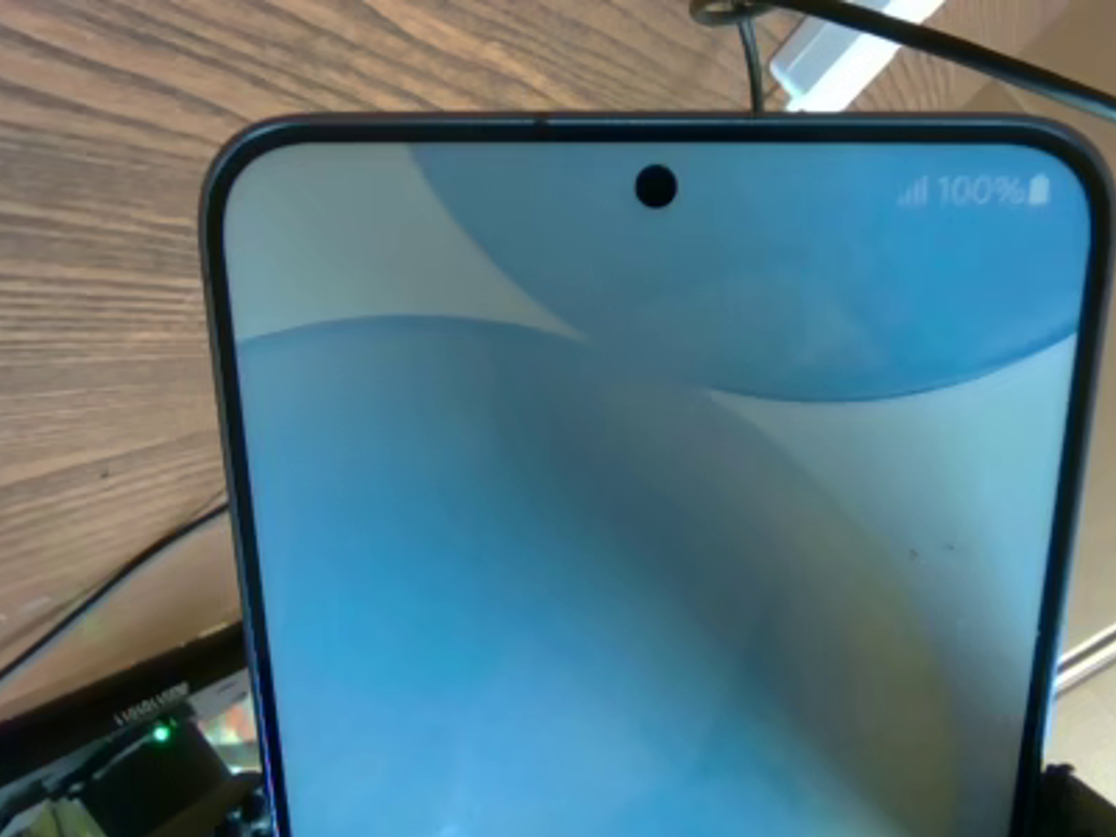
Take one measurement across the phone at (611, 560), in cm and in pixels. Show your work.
Real size ≈ 7.3 cm
Edges: (241, 560), (1067, 560)
Size in the image = 1067 - 241 = 826 px
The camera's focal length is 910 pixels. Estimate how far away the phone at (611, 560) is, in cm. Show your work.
Distance = focal length × real size / size in the image = 910 × 7.3 / 826 = 8.0 cm
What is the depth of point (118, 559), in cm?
34.9
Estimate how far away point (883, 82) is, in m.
0.524
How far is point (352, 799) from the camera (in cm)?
8.7
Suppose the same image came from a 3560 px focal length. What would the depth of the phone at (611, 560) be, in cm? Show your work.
Distance = focal length × real size / size in the image = 3560 × 7.3 / 826 = 31.5 cm
